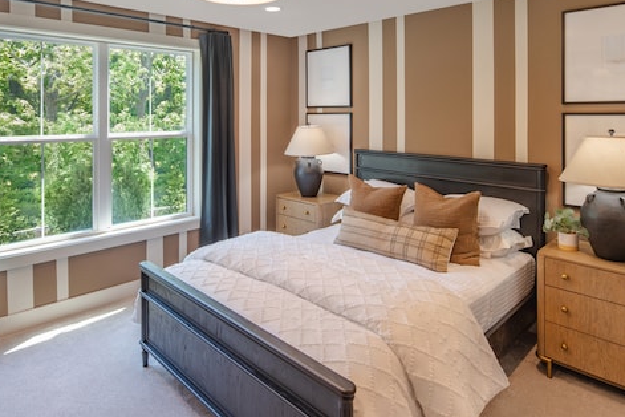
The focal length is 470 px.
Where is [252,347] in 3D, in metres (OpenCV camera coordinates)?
(-0.26, 0.60, 2.07)

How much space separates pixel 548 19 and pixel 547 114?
630 mm

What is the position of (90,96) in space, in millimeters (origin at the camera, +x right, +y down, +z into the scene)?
(-1769, -896, 3654)

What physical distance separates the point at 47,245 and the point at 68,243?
14 centimetres

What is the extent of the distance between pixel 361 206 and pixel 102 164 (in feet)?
6.92

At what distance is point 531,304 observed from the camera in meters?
3.20

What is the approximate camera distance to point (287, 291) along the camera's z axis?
8.09 feet

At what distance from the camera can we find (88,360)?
3.02 metres

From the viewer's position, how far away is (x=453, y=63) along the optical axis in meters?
3.62

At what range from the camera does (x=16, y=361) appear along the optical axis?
2999 mm

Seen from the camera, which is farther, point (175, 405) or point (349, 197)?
point (349, 197)

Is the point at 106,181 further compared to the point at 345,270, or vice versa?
the point at 106,181

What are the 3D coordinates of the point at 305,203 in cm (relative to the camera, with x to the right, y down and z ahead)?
(-6, -5, 437)

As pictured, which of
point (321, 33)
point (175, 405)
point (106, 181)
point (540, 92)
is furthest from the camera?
point (321, 33)

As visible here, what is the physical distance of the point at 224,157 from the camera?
434 cm

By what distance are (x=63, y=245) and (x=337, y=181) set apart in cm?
250

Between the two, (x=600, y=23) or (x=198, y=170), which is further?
(x=198, y=170)

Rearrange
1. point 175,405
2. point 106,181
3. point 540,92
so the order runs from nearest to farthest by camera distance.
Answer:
point 175,405, point 540,92, point 106,181

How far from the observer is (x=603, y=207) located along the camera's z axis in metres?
2.64

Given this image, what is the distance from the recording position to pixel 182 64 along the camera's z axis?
4.20 meters

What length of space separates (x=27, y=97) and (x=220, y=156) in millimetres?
1603

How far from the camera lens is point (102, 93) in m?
3.67

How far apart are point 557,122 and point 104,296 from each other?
12.0 feet
